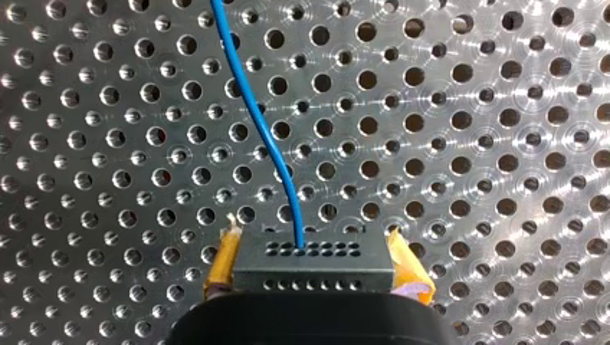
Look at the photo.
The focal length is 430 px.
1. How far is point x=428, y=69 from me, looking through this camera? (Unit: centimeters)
Approximately 18.8 centimeters.
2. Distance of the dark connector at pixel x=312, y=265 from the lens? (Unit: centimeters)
Approximately 11.2 centimeters.
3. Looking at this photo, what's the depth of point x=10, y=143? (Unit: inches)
Approximately 8.5 inches.
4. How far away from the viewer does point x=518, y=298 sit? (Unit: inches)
Approximately 8.1 inches.
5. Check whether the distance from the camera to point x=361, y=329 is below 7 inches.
Yep.
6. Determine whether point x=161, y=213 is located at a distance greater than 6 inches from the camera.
Yep.
